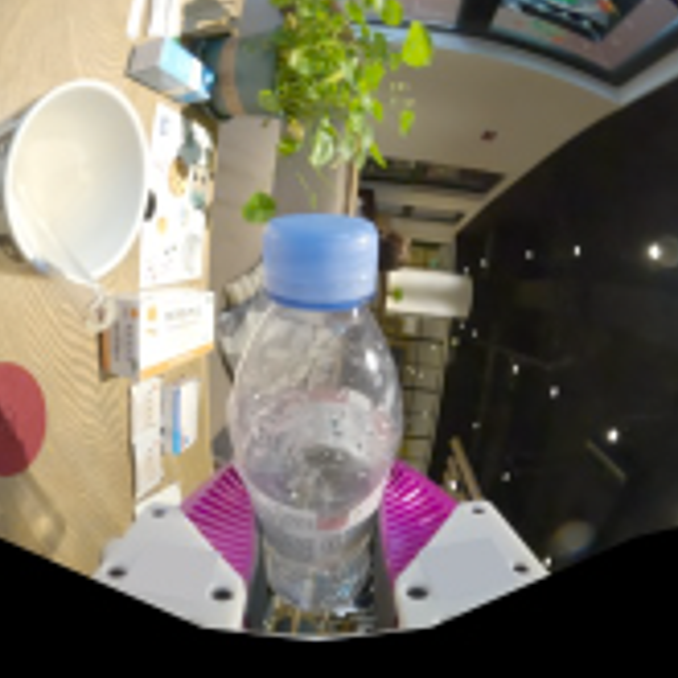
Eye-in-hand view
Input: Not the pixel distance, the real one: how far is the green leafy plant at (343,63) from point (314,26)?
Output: 7 cm or so.
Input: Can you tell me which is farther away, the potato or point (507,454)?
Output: This photo doesn't show any potato.
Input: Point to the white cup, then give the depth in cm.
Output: (71,178), 14 cm
